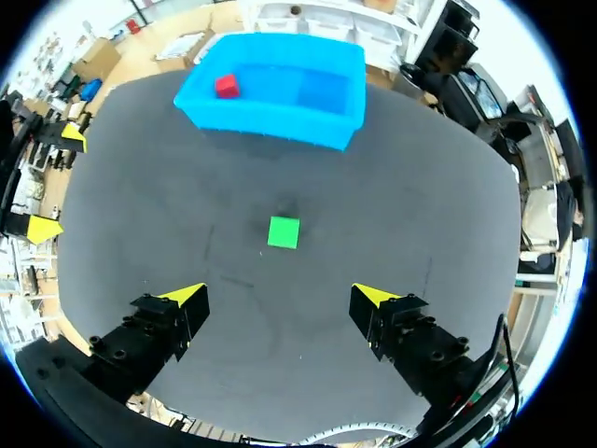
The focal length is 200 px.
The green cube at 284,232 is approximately 3 cm in width.
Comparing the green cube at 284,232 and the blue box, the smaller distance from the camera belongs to the green cube.
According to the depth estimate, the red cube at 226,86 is 23 cm from the camera.
